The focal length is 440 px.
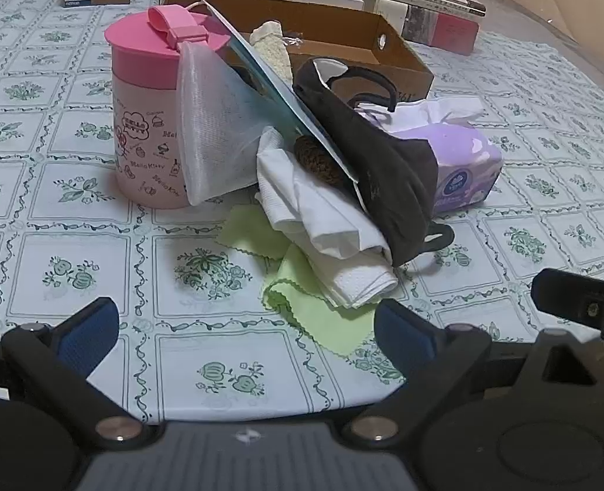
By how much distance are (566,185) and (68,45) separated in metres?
0.699

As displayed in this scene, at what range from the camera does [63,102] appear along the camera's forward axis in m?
0.396

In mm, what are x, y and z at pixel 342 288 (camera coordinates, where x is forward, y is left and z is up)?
(295, -27, -29)

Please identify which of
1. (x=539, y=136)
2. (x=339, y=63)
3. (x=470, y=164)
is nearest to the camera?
(x=339, y=63)

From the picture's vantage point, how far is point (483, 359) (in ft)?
0.290

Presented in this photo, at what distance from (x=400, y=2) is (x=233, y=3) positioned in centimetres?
33.5

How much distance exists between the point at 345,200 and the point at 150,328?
0.510ft

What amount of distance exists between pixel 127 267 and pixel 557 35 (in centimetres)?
168.8

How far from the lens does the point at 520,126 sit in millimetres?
583

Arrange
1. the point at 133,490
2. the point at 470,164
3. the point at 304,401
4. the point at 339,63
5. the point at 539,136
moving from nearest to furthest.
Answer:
the point at 133,490
the point at 304,401
the point at 339,63
the point at 470,164
the point at 539,136

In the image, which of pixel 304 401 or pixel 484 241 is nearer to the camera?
pixel 304 401

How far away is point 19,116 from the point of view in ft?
1.193

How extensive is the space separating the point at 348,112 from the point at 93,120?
263 millimetres

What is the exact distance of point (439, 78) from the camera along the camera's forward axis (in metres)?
0.634

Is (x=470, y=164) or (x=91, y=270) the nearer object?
(x=91, y=270)

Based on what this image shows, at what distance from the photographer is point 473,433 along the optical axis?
60 millimetres

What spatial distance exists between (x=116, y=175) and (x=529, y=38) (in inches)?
49.47

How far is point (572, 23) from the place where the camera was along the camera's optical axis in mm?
1315

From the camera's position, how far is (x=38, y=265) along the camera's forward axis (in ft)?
0.866

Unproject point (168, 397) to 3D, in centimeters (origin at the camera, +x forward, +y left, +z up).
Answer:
(23.2, 7.4, -8.8)

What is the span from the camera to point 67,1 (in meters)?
0.582

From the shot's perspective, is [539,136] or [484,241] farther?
[539,136]

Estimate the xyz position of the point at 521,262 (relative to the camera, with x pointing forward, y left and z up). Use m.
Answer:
(0.376, -0.208, -0.021)
